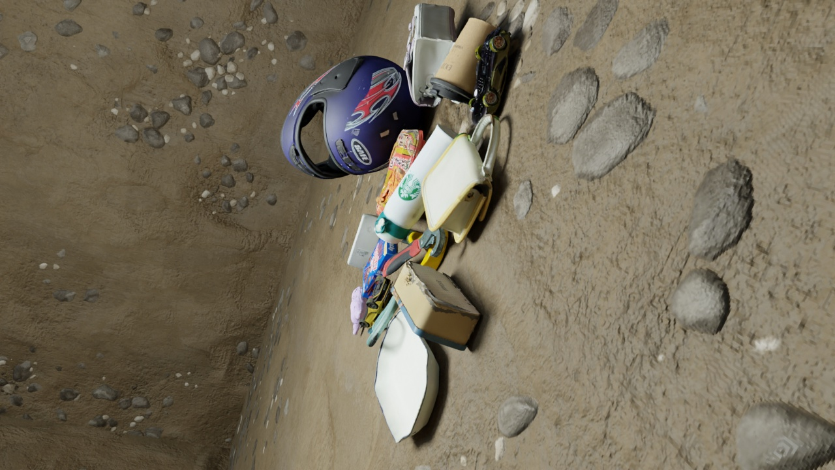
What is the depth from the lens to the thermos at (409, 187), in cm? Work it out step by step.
Opposite edges: (452, 131), (384, 241)
Real size parallel to the image plane ≈ 22.7 cm
Apparent size = √((452 - 384)² + (241 - 131)²) = 129 px
Focal length ≈ 600 px
Distance = focal length × real size / apparent size = 600 × 22.7 / 129 = 105.6 cm
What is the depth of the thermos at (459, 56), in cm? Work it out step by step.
Opposite edges: (474, 18), (447, 99)
Real size parallel to the image plane ≈ 14.7 cm
Apparent size = √((474 - 447)² + (99 - 18)²) = 85 px
Distance = focal length × real size / apparent size = 600 × 14.7 / 85 = 103.8 cm
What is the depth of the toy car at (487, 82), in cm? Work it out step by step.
Opposite edges: (495, 29), (485, 115)
Real size parallel to the image plane ≈ 13.8 cm
Apparent size = √((495 - 485)² + (115 - 29)²) = 87 px
Distance = focal length × real size / apparent size = 600 × 13.8 / 87 = 95.2 cm
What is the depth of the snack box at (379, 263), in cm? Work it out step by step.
Opposite edges: (390, 243), (362, 297)
Real size parallel to the image plane ≈ 13.6 cm
Apparent size = √((390 - 362)² + (297 - 243)²) = 61 px
Distance = focal length × real size / apparent size = 600 × 13.6 / 61 = 133.8 cm
